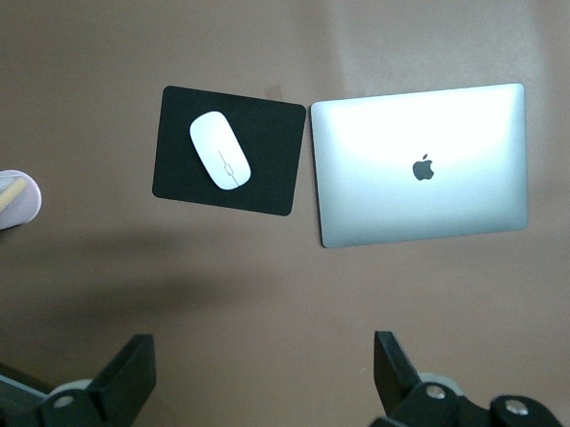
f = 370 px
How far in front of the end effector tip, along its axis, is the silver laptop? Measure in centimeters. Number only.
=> 38.0
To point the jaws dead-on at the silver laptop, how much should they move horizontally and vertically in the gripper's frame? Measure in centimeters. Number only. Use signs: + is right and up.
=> (+20.4, +8.0)
